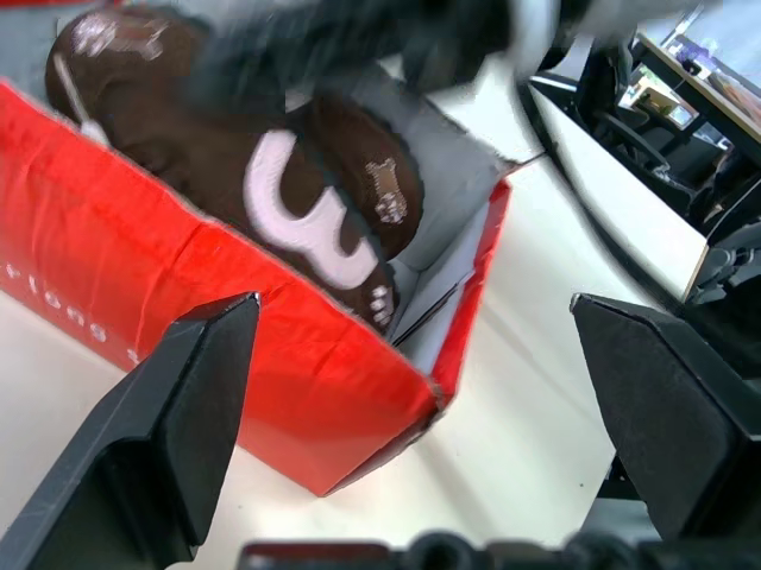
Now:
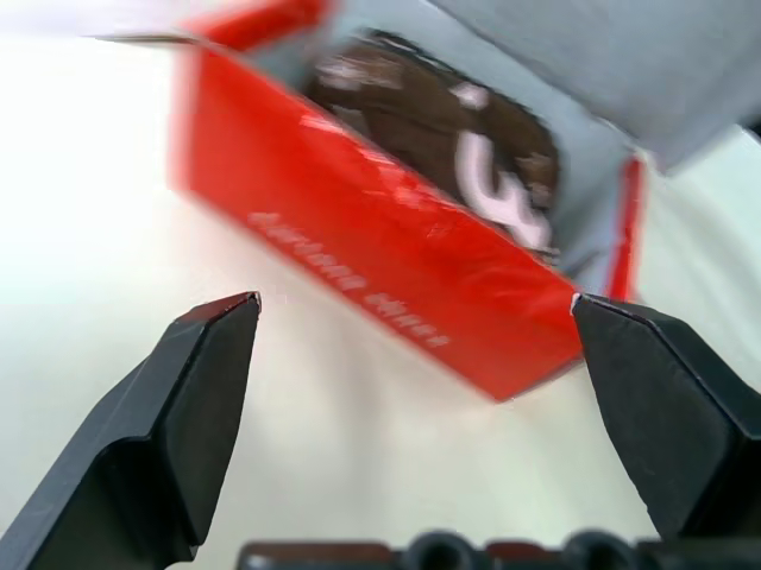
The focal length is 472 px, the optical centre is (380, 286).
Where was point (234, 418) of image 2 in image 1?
on the gripper
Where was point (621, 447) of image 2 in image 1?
on the gripper
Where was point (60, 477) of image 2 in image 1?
on the gripper
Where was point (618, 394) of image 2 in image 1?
on the gripper
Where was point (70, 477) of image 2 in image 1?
on the gripper
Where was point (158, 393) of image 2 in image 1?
on the gripper
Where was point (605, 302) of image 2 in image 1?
on the gripper
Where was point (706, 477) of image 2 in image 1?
on the gripper
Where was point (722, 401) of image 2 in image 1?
on the gripper
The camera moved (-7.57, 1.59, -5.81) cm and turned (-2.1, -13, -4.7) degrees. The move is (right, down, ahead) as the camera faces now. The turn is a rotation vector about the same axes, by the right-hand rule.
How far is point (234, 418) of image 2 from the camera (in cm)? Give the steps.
Same point in image 1: it moves with the camera, so can't triangulate
Depth by eye ≈ 8.4 cm
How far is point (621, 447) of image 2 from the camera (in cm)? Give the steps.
Same point in image 1: it moves with the camera, so can't triangulate
Depth by eye ≈ 8.3 cm
